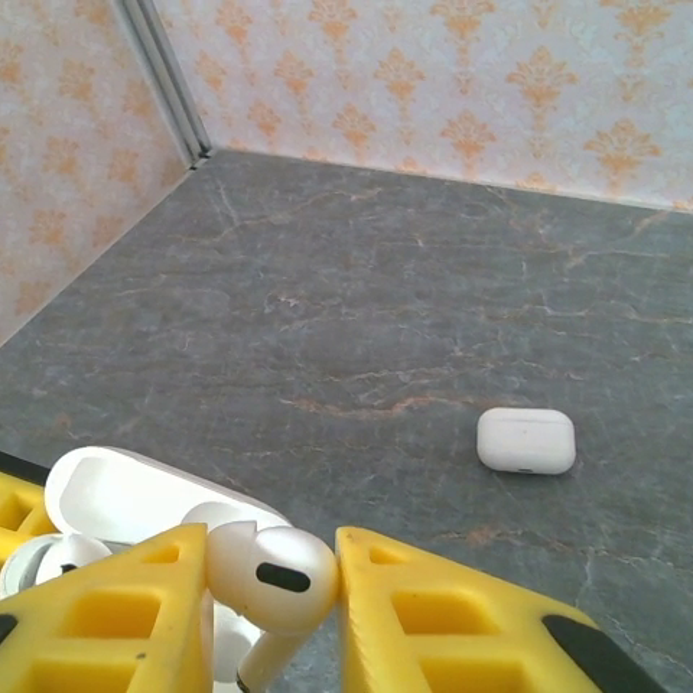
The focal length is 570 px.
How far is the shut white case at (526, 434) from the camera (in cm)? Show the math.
True size: about 4.2 cm
Opposite edges: (525, 472), (527, 408)
Size in pixels = sqrt((527 - 525)^2 + (472 - 408)^2) = 64 px
Distance from the camera = focal length * true size / size in pixels = 570 * 4.2 / 64 = 37.4 cm
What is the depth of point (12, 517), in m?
0.139
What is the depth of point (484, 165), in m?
0.594
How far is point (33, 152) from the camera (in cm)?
69.5
